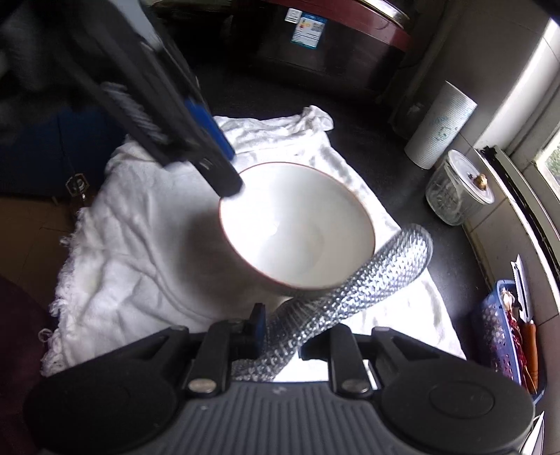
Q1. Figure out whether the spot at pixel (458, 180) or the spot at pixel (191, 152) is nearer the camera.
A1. The spot at pixel (191, 152).

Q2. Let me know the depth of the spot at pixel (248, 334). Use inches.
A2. 3.6 in.

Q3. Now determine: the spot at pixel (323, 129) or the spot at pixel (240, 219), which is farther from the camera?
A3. The spot at pixel (323, 129).

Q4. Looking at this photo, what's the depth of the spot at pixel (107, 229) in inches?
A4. 7.8 in.

